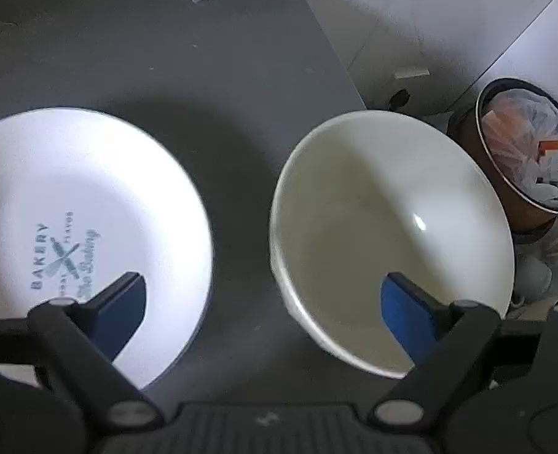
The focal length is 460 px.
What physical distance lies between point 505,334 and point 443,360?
0.022 meters

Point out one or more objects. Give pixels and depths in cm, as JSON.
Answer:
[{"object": "white plate", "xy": [57, 228], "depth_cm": 25.2}, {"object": "dark grey counter", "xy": [88, 56], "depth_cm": 30.4}, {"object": "white bowl", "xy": [395, 228], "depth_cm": 31.8}]

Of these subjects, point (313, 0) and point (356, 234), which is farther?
point (313, 0)

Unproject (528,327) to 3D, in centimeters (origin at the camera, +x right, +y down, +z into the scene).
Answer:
(5.5, 2.4, 8.9)

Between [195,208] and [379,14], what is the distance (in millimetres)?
427

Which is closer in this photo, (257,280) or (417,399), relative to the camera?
(417,399)

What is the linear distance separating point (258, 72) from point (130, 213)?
15.7 cm

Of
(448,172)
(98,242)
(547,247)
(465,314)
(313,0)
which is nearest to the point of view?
(465,314)

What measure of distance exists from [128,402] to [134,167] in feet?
0.714

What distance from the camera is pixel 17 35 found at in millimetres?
291

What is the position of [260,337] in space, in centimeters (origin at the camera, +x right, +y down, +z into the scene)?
(-1.1, 6.8, 27.4)

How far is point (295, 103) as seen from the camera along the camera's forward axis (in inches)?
13.57

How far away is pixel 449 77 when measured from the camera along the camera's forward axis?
812 mm

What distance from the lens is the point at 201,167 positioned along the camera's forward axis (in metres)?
0.303

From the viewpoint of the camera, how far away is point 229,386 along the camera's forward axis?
25.8 cm

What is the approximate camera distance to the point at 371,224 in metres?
0.322

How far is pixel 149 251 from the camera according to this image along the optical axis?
0.263 m

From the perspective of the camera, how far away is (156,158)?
25.9 centimetres
